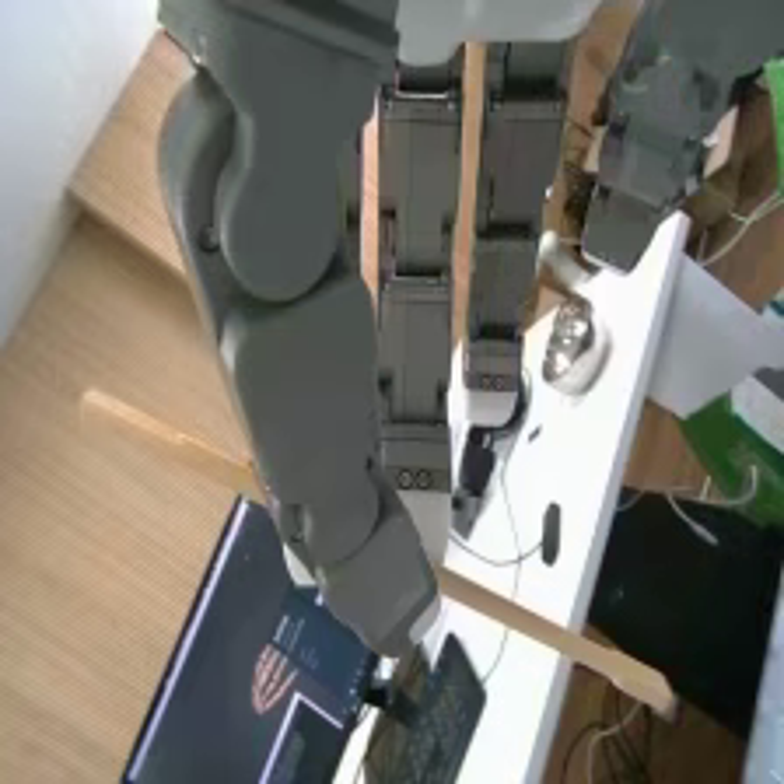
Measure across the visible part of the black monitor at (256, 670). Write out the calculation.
Real span ~ 31.8 cm
Edges: (179, 638), (354, 711)
Span in pixels = sqrt((354 - 179)**2 + (711 - 638)**2) = 190 px
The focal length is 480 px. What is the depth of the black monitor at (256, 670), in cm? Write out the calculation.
Distance from the camera = focal length * real span / span in pixels = 480 * 31.8 / 190 = 80.3 cm
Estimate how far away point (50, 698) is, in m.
2.190
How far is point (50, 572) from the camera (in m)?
2.260
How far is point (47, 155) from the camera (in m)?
2.124
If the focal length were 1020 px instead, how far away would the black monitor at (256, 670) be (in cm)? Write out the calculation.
Distance from the camera = focal length * real span / span in pixels = 1020 * 31.8 / 190 = 170.7 cm
